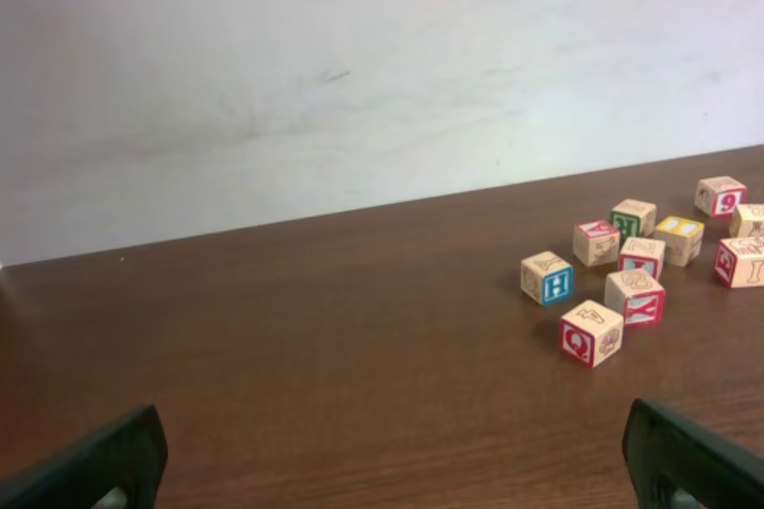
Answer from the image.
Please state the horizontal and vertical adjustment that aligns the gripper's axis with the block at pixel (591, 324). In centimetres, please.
13.3 centimetres right and 10.9 centimetres down
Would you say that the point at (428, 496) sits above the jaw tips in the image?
no
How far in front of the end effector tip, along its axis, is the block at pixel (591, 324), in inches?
~7.9 inches
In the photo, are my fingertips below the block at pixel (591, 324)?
yes
